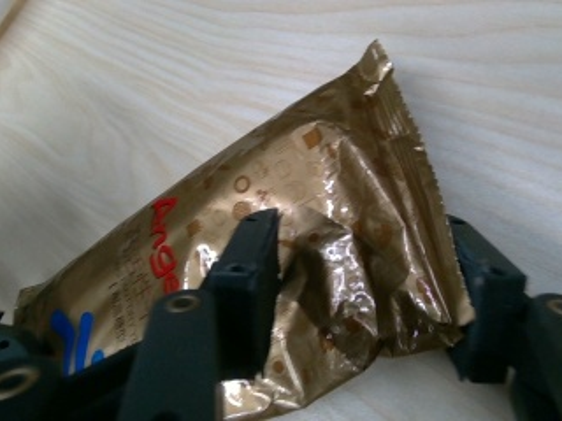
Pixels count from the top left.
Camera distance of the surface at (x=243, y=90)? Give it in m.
0.174 m.
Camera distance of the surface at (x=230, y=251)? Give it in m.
0.079 m.
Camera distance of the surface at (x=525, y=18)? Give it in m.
0.122 m.
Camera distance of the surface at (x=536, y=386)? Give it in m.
0.058 m.
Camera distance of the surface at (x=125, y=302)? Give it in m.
0.136 m.
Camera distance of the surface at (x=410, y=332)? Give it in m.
0.076 m.
